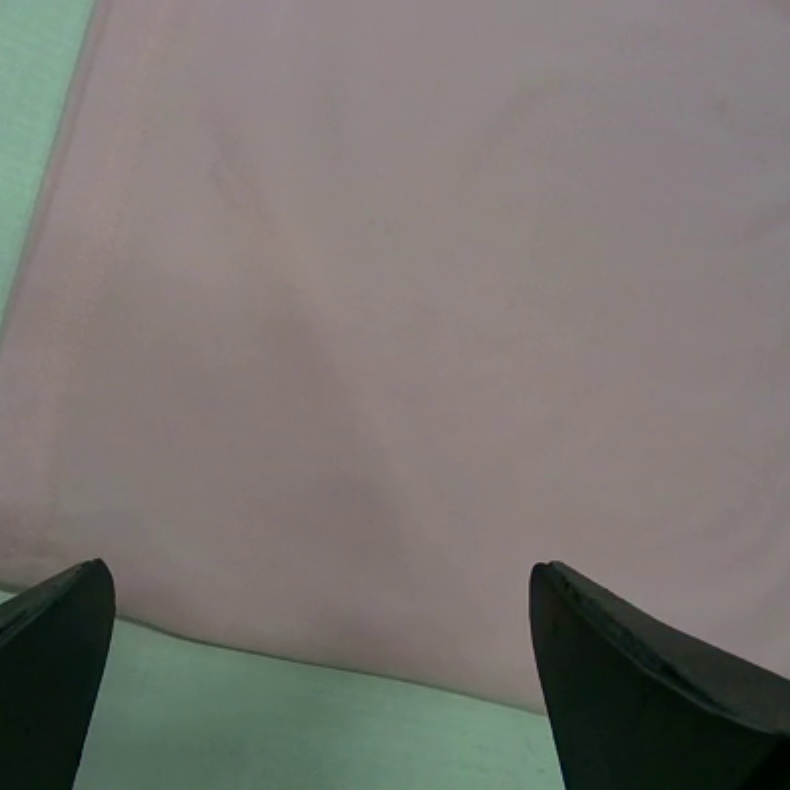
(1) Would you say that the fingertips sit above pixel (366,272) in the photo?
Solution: No.
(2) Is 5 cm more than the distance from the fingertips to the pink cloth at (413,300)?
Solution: No.
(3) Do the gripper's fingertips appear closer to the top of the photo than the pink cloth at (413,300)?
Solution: No.
